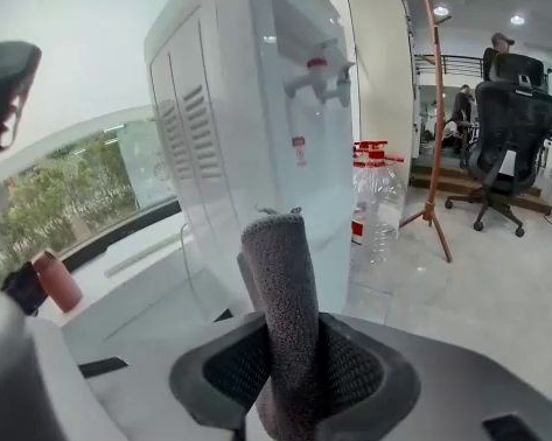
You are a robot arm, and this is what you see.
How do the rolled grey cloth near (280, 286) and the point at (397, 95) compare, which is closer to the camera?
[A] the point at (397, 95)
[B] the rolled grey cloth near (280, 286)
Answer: B
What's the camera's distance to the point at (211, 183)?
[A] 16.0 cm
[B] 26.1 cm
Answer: B
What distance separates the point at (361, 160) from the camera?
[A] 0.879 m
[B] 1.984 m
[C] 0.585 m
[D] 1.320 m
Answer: C
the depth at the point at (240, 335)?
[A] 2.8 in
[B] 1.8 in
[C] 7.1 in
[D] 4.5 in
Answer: A
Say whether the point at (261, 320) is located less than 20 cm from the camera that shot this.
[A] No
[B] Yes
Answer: B
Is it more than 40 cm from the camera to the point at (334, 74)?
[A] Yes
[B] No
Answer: B
